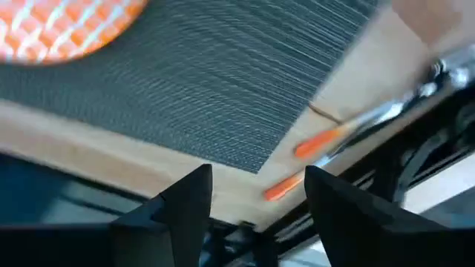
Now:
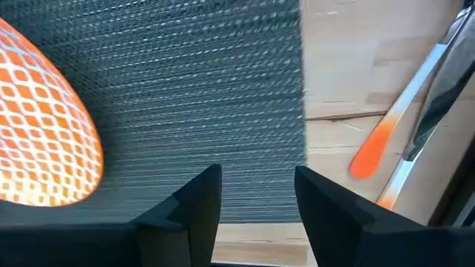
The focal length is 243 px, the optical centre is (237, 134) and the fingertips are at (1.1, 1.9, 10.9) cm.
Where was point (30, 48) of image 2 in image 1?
out of view
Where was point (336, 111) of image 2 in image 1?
[323, 107]
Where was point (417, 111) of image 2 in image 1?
[352, 132]
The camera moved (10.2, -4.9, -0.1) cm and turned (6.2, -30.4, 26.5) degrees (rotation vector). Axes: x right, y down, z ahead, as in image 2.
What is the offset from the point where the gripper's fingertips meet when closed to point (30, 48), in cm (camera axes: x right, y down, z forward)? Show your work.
Same point in image 1: out of view, so can't triangulate
Estimated depth ≈ 16.0 cm
Right of the camera ≈ -13.9 cm
Down from the camera ≈ -5.8 cm
From the fingertips = (right, down, depth) - fingertips = (-13.9, -5.8, 16.0) - (1.1, 1.9, 10.9) = (-15.0, -7.7, 5.1) cm
Between the fingers? no
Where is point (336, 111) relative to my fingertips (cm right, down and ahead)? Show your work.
Same point in image 1: (323, 107)
Lens distortion: small
Without the rotation = (323, 107) rotated by (-6.2, 30.4, -26.5) degrees = (486, 40)
Shift in x = 486 - 336 = 150 px
Pixels from centre = 486 - 237 = 249 px
Depth = (focal length * move right - pixels from centre * move ahead) / shift = (243 * 10.2 - 249 * (-0.1)) / 150 = (2478.6 - (-24.9)) / 150 = 2503.5 / 150 = 16.7 cm
Right of the camera = (x - centre x) * depth / focal length = (336 - 237) * 16.7 / 243 = 6.8 cm
Down from the camera = (y - centre y) * depth / focal length = (111 - 134) * 16.7 / 243 = -1.6 cm
From the fingertips = (right, down, depth) - fingertips = (6.8, -1.6, 16.7) - (1.1, 1.9, 10.9) = (5.7, -3.5, 5.8) cm
Between the fingers? no
